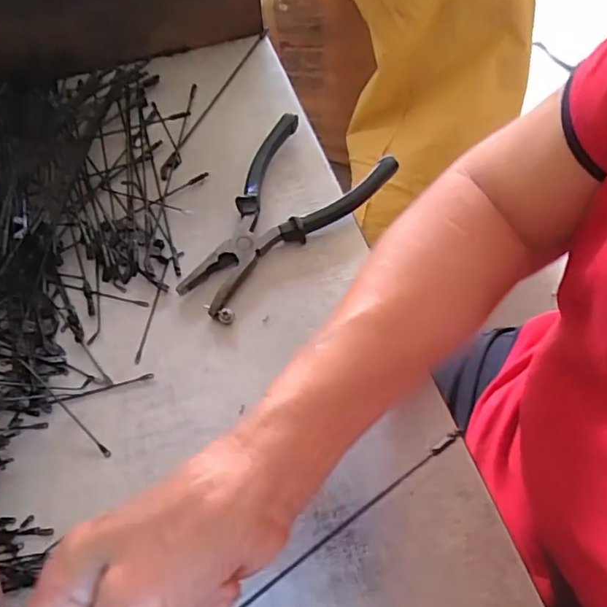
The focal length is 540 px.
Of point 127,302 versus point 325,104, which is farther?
point 325,104

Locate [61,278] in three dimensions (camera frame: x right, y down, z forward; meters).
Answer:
(-0.168, -0.018, 0.370)

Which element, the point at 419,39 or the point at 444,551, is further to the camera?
the point at 419,39

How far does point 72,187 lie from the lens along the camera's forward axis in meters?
0.398

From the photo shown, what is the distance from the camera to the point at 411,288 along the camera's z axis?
0.272 m

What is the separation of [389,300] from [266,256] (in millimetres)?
133

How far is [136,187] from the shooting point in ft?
1.362

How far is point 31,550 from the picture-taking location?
279 millimetres

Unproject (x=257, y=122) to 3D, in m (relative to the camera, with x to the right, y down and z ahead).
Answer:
(-0.039, -0.151, 0.445)

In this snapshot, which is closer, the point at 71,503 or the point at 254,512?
the point at 254,512

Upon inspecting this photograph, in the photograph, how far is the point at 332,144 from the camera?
4.379 feet

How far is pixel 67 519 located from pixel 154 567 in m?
0.129

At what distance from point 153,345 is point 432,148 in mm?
857

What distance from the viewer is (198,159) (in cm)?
42.3

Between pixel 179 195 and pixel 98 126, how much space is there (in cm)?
8.5

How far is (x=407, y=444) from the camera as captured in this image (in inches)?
12.06

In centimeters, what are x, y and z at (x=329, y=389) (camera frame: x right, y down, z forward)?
(1.1, 3.7, 23.9)

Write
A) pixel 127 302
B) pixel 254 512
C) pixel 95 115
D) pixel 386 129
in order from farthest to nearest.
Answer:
pixel 386 129, pixel 95 115, pixel 127 302, pixel 254 512

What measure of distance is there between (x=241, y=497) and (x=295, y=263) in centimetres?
19.9

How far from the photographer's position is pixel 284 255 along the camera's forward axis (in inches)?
14.92

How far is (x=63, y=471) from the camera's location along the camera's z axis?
0.999 ft

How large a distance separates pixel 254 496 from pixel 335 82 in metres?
1.161

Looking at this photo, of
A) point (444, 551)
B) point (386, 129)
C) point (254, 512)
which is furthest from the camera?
point (386, 129)
